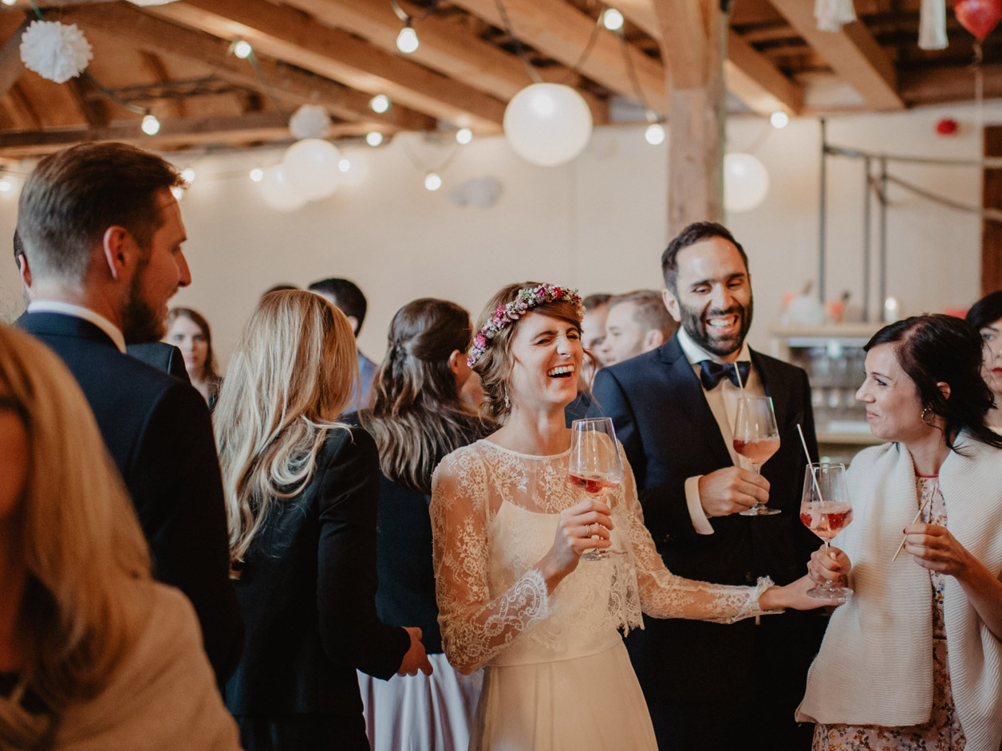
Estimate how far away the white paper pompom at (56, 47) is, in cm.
418.8
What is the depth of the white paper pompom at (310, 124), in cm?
708.2
